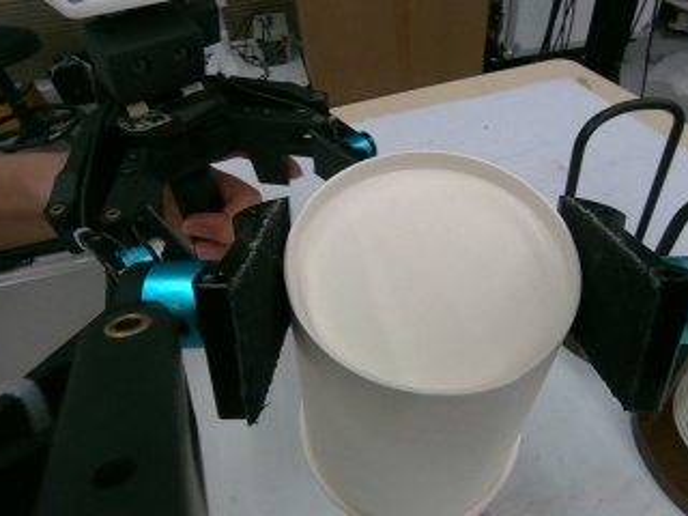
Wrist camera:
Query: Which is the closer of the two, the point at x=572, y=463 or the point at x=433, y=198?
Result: The point at x=433, y=198.
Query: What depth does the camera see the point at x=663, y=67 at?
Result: 2021 mm.
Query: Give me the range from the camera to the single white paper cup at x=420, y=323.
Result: 83 mm.
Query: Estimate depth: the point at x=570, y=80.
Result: 555 mm.
